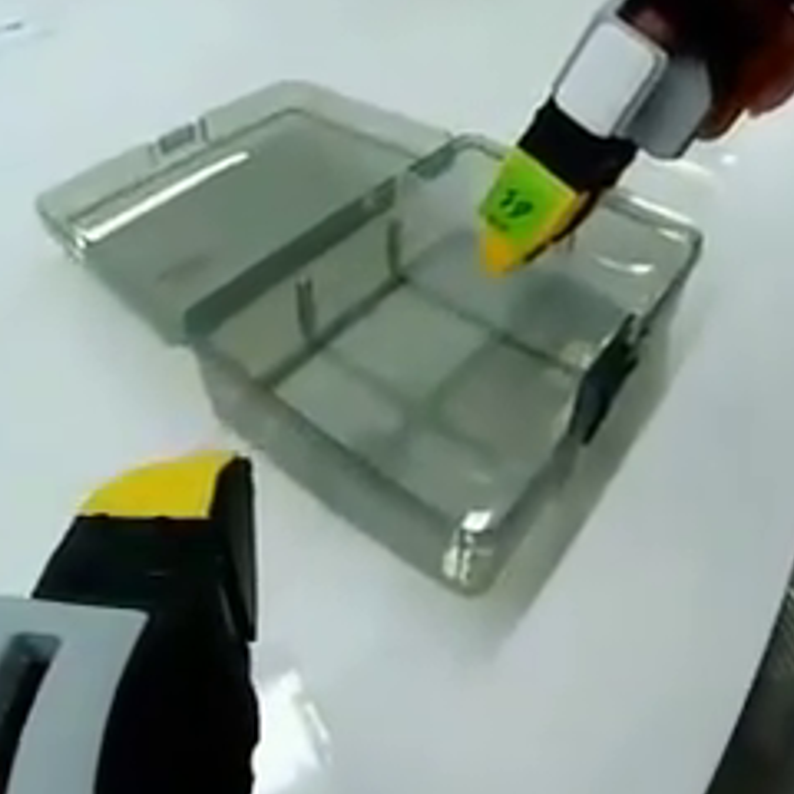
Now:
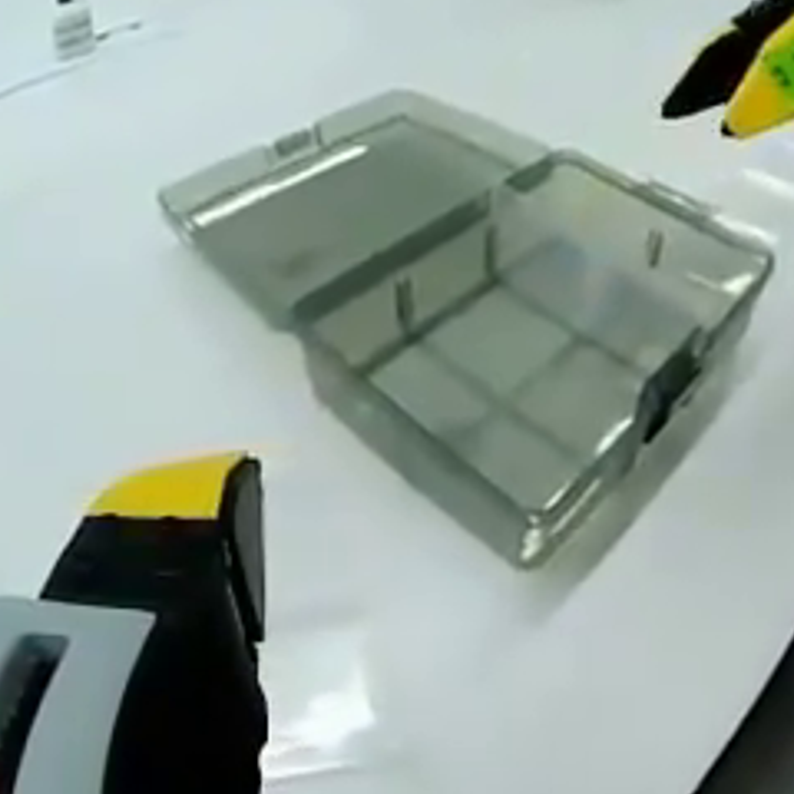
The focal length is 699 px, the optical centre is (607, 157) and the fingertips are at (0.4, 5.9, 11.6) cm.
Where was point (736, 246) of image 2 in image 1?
[660, 228]
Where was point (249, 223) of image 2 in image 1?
[139, 231]
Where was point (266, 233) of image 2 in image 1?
[155, 240]
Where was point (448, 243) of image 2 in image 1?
[348, 239]
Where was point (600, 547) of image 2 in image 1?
[546, 562]
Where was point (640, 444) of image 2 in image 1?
[578, 447]
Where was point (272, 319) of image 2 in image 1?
[166, 332]
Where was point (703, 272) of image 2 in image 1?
[625, 259]
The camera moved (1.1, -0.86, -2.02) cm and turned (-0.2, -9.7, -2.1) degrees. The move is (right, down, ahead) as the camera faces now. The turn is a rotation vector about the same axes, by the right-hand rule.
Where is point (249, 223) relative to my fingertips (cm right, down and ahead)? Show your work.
In image 1: (139, 231)
Lens distortion: too large to triangulate
Depth ~ 28.4 cm
Right of the camera ~ -16.1 cm
Down from the camera ~ 2.9 cm
From the fingertips = (right, down, depth) - fingertips = (-16.1, 2.9, 28.4) - (0.4, 5.9, 11.6) = (-16.5, -3.0, 16.8) cm
Is that point where the fingertips would close? no
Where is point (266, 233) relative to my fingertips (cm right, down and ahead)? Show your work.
In image 1: (155, 240)
Lens distortion: too large to triangulate
Depth ~ 28.1 cm
Right of the camera ~ -15.1 cm
Down from the camera ~ 3.3 cm
From the fingertips = (right, down, depth) - fingertips = (-15.1, 3.3, 28.1) - (0.4, 5.9, 11.6) = (-15.5, -2.6, 16.5) cm
Is that point where the fingertips would close? no
